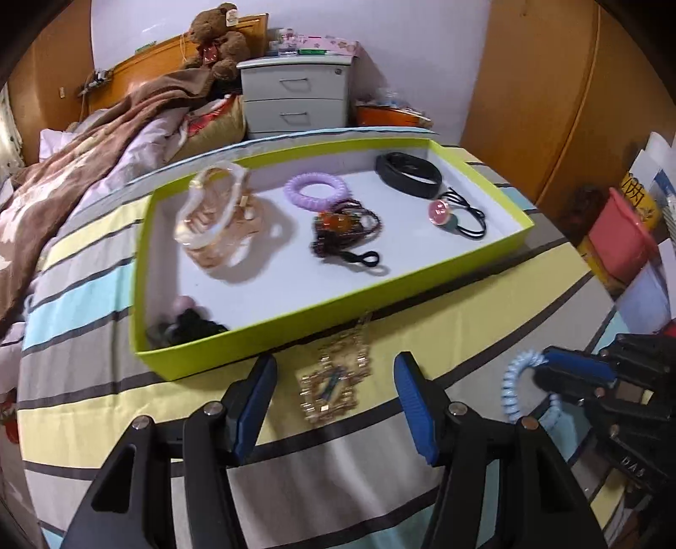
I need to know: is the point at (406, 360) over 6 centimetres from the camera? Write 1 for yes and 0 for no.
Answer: 1
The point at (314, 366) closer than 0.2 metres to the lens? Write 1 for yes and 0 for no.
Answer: 1
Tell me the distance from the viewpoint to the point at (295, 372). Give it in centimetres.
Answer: 12.2 centimetres
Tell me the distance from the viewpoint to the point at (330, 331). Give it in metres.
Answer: 0.135 metres
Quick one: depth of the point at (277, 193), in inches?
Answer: 7.9 inches
